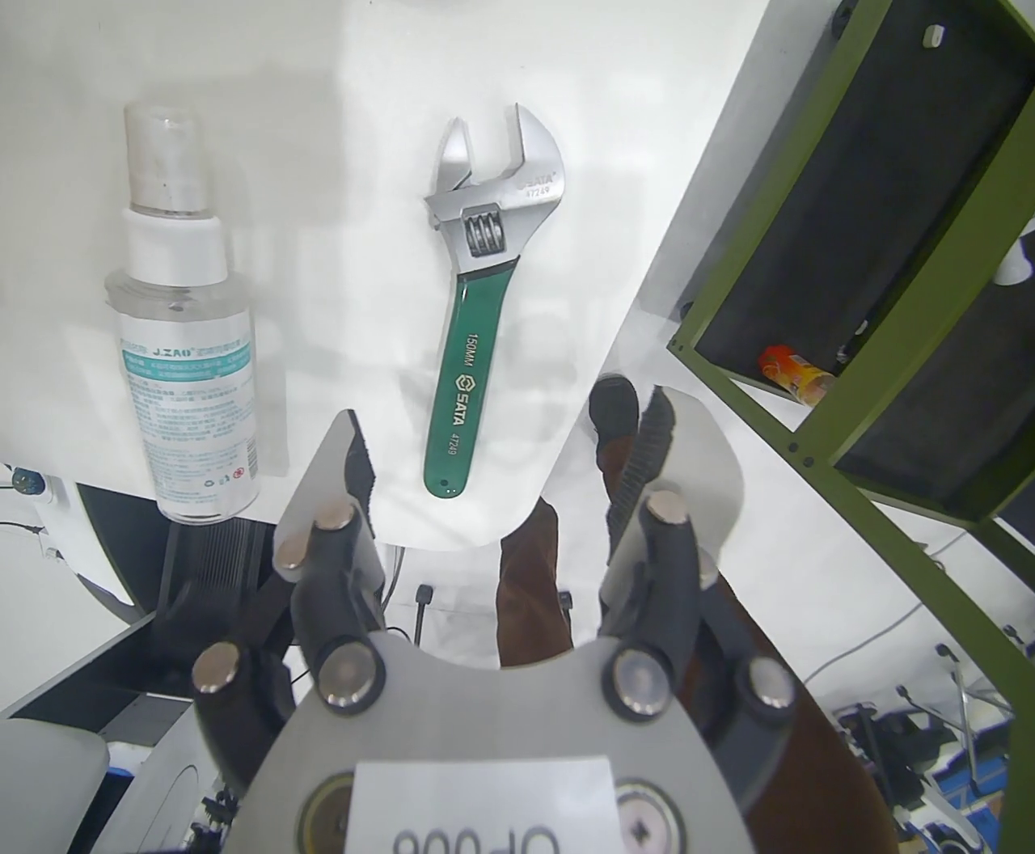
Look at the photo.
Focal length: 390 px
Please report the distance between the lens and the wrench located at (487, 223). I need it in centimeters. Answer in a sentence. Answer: Along the camera's viewing axis, the wrench located at (487, 223) is 12.5 cm out.
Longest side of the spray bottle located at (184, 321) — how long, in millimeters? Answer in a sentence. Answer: The length of the spray bottle located at (184, 321) is about 140 mm.
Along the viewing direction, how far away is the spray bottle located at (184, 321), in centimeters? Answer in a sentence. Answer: Relative to the camera, the spray bottle located at (184, 321) sits at a depth of 11.1 cm.
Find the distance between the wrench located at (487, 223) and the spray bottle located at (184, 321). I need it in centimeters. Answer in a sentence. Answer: Between the wrench located at (487, 223) and the spray bottle located at (184, 321), the distance is 9.6 cm.
